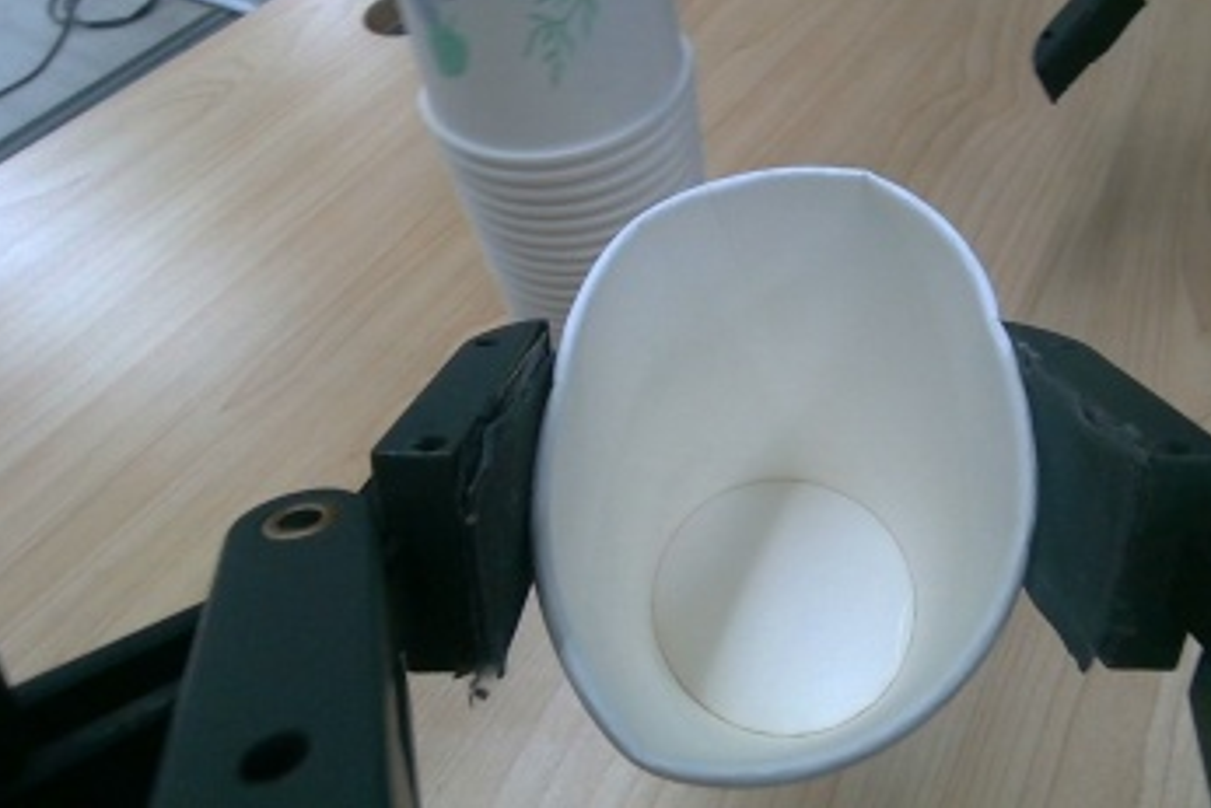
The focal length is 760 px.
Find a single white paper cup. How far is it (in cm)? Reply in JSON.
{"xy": [785, 477], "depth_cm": 15.2}
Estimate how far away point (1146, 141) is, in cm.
32.5
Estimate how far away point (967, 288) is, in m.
0.103
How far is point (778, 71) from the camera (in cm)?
36.6
